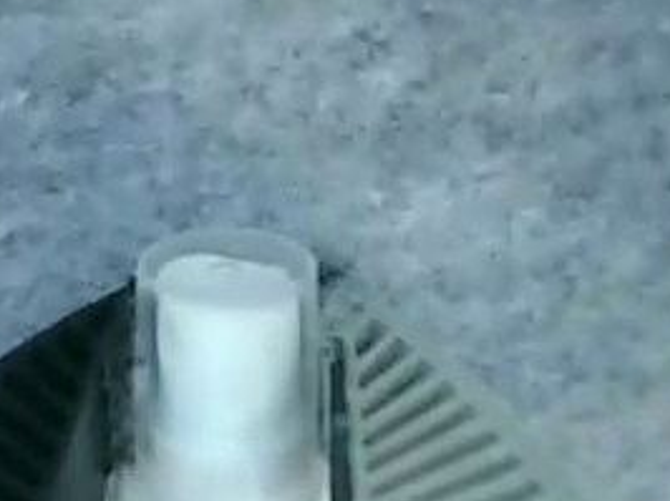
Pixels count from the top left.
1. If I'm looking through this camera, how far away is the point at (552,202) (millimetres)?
115
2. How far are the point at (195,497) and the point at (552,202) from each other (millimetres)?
46
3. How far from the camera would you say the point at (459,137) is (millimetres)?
111
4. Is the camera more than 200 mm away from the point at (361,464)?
no
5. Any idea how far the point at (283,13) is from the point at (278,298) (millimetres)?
27
